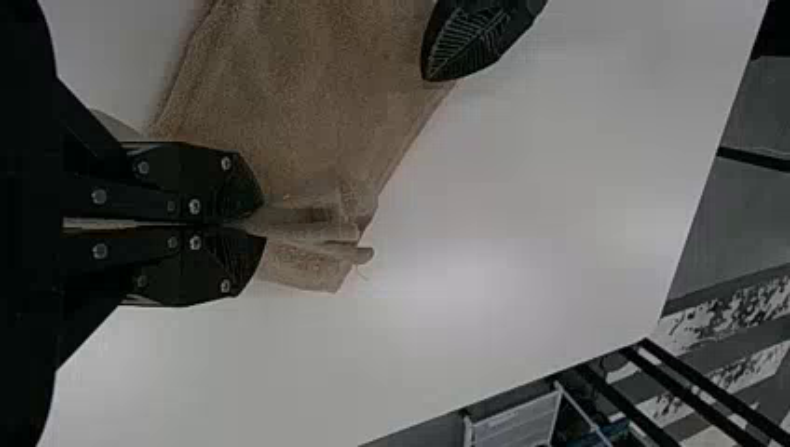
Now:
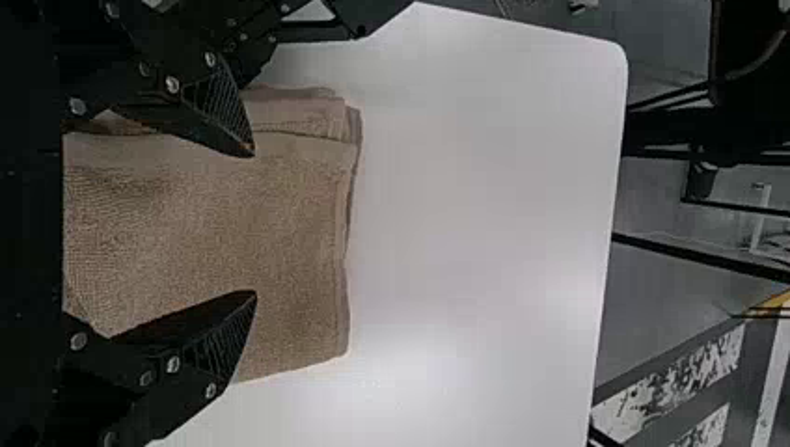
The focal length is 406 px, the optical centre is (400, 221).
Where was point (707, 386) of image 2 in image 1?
[772, 318]
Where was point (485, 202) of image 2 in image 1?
[612, 56]
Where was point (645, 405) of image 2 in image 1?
[700, 328]
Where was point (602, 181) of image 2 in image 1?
[736, 48]
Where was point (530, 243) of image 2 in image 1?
[647, 107]
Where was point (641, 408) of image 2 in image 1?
[696, 331]
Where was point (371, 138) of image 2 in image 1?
out of view
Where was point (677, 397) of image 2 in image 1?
[736, 325]
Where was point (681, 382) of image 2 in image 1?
[744, 311]
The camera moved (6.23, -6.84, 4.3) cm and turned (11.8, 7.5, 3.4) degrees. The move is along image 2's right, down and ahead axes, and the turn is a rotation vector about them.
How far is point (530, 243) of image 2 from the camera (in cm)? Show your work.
In image 1: (647, 107)
Lens distortion: small
Corrected for the turn = (647, 107) rotated by (-11.8, -7.5, -3.4) degrees = (568, 186)
Disparity in y = 186 - 243 = -57 px
Pixels from centre = 186 - 221 = -35 px
Depth = (focal length * move down - pixels from centre * move ahead) / disparity = (406 * (-6.84) - (-35) * 4.3) / (-57) = (-2777.04 - (-150.5)) / (-57) = -2626.54 / (-57) = 46.1 cm
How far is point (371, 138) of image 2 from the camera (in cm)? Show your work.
In image 1: out of view, so can't triangulate
Depth by eye: about 32.9 cm
